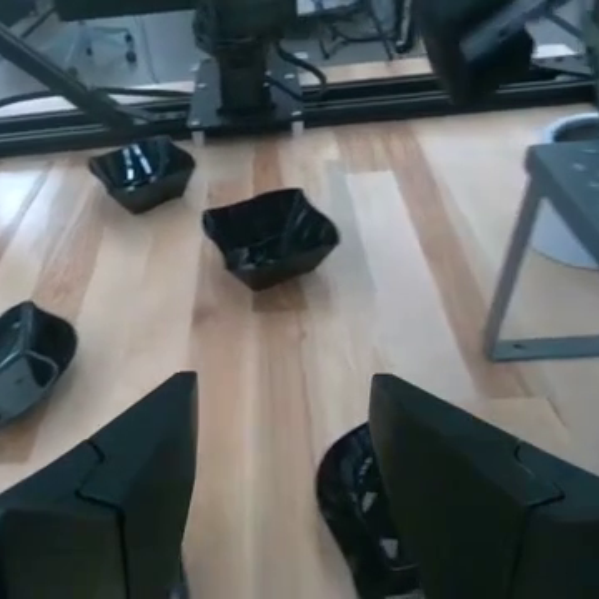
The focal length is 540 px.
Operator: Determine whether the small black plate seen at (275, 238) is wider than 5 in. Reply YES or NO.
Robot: NO
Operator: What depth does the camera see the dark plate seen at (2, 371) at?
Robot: around 0.333 m
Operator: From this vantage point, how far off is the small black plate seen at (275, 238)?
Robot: around 0.437 m
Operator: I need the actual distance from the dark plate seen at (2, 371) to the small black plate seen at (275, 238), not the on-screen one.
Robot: around 0.225 m
